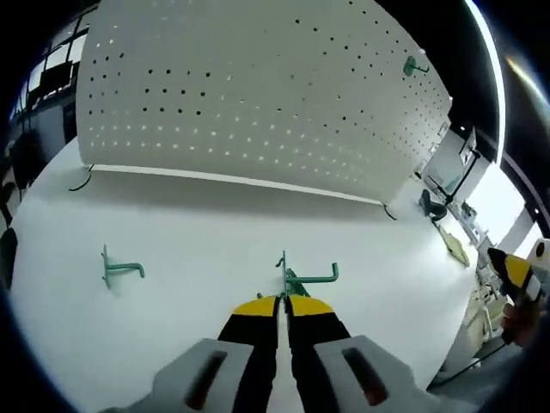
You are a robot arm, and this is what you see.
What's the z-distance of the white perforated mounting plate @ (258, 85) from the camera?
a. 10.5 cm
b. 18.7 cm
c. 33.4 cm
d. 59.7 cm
b.
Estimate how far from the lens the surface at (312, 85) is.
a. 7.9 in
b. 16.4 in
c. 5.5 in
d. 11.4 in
a.
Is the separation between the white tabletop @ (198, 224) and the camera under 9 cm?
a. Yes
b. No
b.
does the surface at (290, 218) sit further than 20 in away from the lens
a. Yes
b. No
b.
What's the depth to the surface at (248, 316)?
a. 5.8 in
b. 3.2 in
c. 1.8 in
b.
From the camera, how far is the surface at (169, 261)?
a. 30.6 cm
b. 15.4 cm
b.
